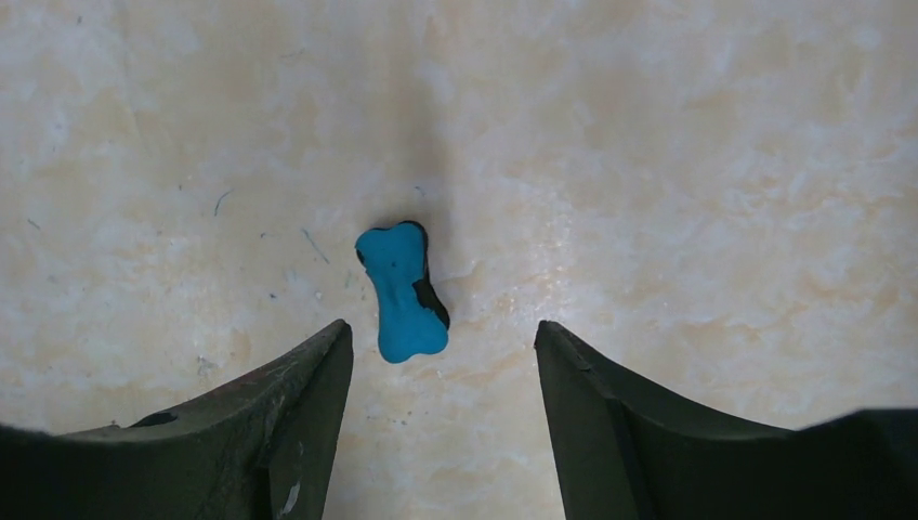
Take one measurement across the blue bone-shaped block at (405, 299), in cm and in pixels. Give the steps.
True span ≈ 6.9 cm
Endpoints: (389, 228), (418, 353)
Span in the image = √((418 − 389)² + (353 − 228)²) = 128 px
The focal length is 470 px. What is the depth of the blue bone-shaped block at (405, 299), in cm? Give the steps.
Depth = focal length × true span / span in the image = 470 × 6.9 / 128 = 25.3 cm
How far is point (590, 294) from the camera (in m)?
0.271
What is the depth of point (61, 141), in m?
0.242
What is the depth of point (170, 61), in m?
0.235
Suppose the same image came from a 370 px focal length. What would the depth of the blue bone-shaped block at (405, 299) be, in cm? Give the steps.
Depth = focal length × true span / span in the image = 370 × 6.9 / 128 = 19.9 cm
